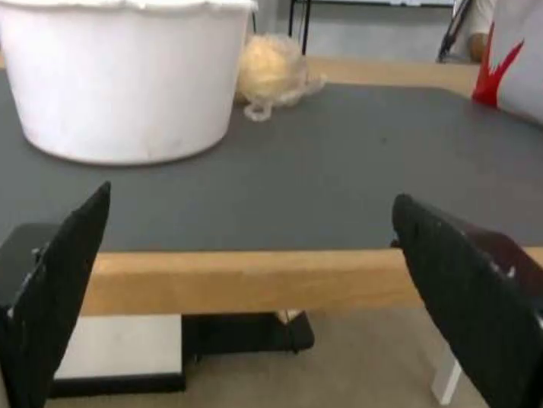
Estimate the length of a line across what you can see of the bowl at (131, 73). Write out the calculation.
True size: about 18.4 cm
Endpoints: (7, 73), (237, 73)
Size in pixels = 237 - 7 = 230 px
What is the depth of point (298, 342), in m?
1.243
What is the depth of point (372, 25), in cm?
293.9
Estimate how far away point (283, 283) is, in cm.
21.9
